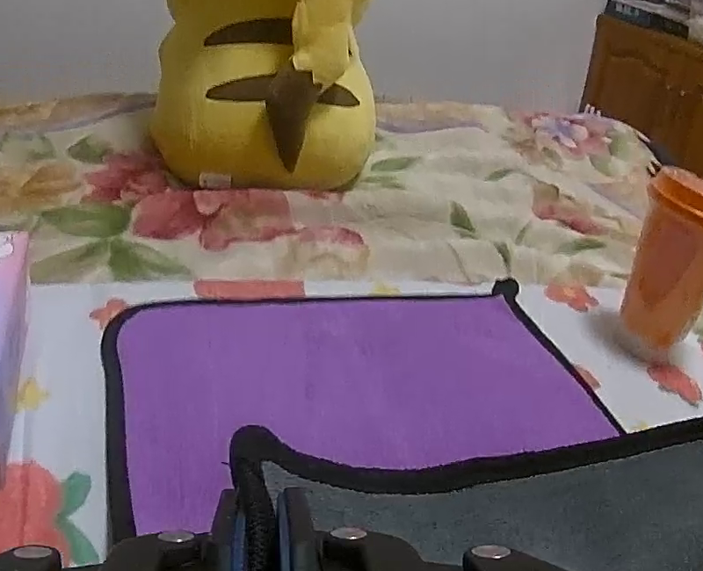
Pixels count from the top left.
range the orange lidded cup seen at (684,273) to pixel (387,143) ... 49.7 cm.
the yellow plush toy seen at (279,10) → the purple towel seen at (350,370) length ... 38.5 cm.
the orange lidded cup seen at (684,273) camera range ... 42.5 cm.
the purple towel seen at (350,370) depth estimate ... 37.4 cm.
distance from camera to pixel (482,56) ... 179.7 cm.
